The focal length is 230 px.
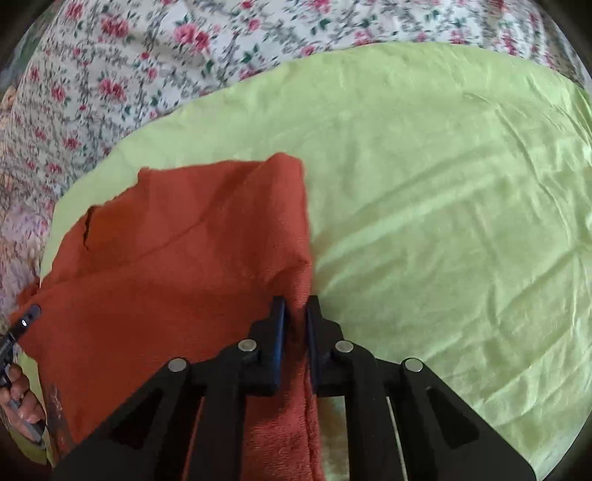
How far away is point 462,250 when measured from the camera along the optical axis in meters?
0.098

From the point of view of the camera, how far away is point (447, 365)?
0.256ft

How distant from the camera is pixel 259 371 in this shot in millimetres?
70

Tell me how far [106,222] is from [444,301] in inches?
12.52

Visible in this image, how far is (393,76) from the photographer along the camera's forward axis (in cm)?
15.8

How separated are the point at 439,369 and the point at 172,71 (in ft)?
1.229

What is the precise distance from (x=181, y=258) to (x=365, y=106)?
191 millimetres

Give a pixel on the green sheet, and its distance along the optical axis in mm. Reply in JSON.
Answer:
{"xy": [444, 192], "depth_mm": 112}

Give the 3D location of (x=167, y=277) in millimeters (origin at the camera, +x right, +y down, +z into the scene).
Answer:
(-98, 24, 154)

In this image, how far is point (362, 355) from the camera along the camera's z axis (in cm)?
7.1

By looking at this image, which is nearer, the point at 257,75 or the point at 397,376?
the point at 397,376

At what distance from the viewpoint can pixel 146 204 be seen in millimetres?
186

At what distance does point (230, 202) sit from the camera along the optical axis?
5.97 inches

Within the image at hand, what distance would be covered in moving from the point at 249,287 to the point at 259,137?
0.129m

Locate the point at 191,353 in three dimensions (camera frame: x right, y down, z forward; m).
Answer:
(-0.066, 0.069, 0.123)

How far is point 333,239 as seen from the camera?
12.9 centimetres

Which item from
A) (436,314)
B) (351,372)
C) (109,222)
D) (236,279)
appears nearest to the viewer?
(351,372)

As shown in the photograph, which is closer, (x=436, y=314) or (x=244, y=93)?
(x=436, y=314)
